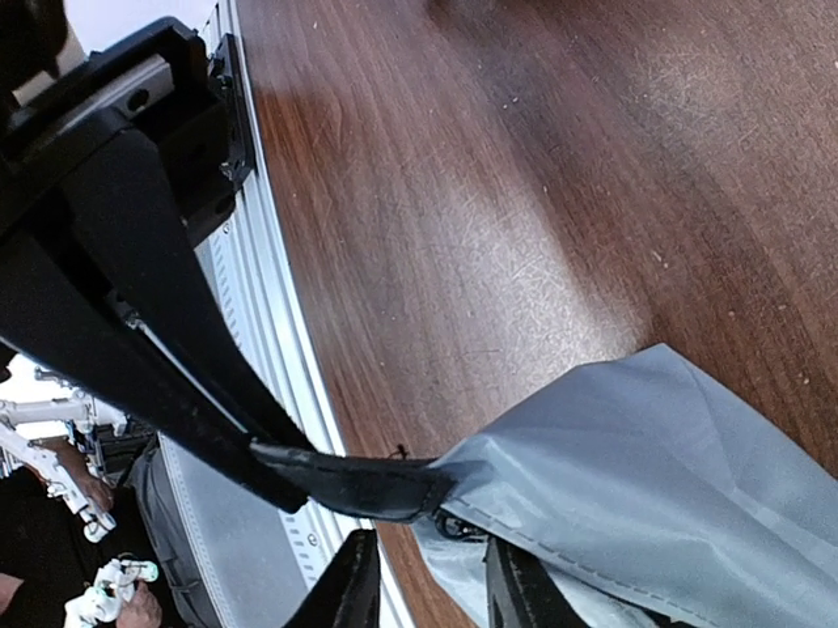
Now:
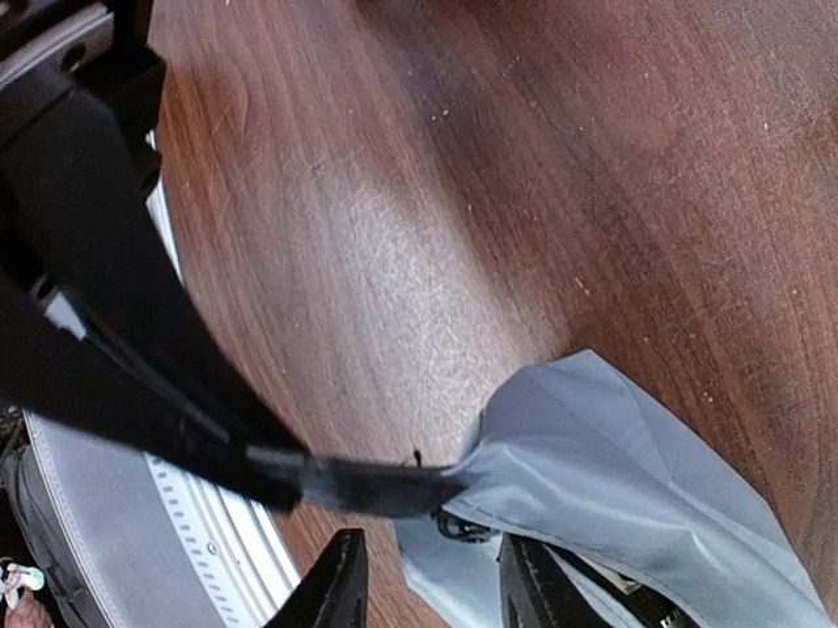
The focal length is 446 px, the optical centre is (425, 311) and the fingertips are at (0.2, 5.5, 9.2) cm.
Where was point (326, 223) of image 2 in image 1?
[416, 218]
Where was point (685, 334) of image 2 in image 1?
[774, 305]
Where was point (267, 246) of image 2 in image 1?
[365, 245]
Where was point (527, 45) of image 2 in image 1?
[583, 22]
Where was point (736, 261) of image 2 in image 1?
[823, 218]
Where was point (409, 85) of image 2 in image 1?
[480, 79]
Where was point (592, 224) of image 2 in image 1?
[665, 193]
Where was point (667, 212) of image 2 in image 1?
[742, 172]
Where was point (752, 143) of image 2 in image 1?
[824, 85]
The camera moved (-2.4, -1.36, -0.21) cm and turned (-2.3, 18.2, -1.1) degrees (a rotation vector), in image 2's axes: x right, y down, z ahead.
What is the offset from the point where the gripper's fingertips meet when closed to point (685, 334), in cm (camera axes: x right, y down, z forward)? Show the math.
In image 1: (774, 305)
Lens distortion: too large to triangulate
Estimated depth ≈ 14.5 cm
Right of the camera ≈ 9.6 cm
Down from the camera ≈ 0.9 cm
Offset = (right, down, depth) - fingertips = (9.6, 0.9, 14.5) - (0.2, 5.5, 9.2) = (9.4, -4.6, 5.3) cm
Is that point where the fingertips would close? no
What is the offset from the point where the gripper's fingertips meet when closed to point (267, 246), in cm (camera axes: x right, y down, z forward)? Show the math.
In image 1: (365, 245)
Lens distortion: too large to triangulate
Estimated depth ≈ 22.5 cm
Right of the camera ≈ -8.4 cm
Down from the camera ≈ -3.4 cm
Offset = (right, down, depth) - fingertips = (-8.4, -3.4, 22.5) - (0.2, 5.5, 9.2) = (-8.6, -8.9, 13.3) cm
Is that point where the fingertips would close? no
